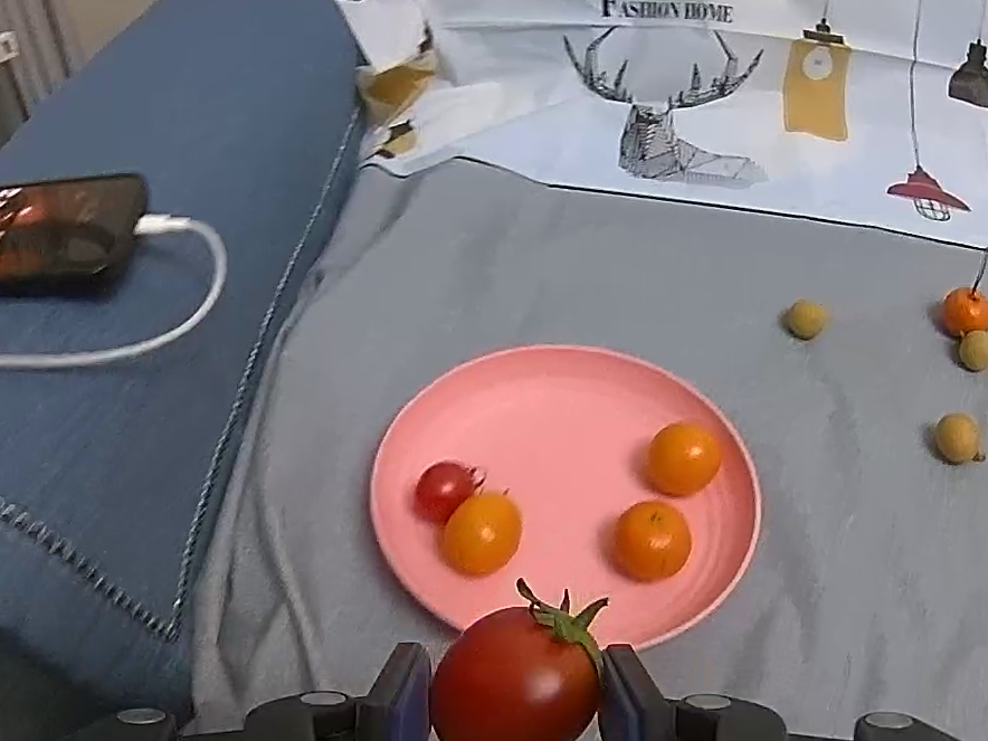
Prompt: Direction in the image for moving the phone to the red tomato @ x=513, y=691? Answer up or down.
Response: Down

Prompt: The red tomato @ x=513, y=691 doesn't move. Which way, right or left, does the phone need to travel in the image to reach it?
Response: Right

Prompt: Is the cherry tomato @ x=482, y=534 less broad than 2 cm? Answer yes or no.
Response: No

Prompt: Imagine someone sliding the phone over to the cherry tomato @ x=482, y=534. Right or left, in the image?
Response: Right

